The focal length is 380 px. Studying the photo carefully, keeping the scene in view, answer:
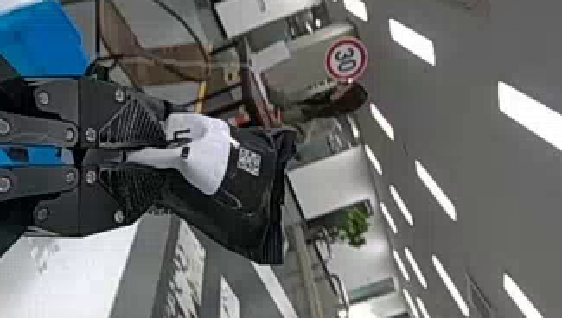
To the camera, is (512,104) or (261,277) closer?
(512,104)

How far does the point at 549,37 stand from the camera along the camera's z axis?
231.4 centimetres

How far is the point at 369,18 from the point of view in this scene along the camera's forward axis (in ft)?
18.739

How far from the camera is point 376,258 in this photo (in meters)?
8.749

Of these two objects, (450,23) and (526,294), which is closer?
(450,23)

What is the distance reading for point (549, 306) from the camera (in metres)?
3.522

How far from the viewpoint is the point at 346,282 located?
8624 millimetres

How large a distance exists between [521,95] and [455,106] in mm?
1189

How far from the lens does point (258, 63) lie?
2414mm

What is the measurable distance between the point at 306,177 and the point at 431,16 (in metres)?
6.059

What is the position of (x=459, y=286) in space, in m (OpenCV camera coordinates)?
(2.787, 1.991, 5.856)

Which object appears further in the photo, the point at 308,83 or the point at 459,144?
the point at 308,83

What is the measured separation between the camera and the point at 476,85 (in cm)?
339.0

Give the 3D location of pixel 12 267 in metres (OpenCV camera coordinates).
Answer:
(-0.319, 0.129, 0.446)

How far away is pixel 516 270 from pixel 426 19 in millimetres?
2797

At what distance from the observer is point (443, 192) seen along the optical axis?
514.7cm

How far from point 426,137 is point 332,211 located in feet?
14.727

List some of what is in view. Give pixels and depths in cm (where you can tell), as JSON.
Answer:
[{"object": "QR code", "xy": [248, 163]}, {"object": "round red-rimmed sign", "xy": [344, 59], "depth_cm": 396.5}, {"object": "black packet", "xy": [251, 203]}]
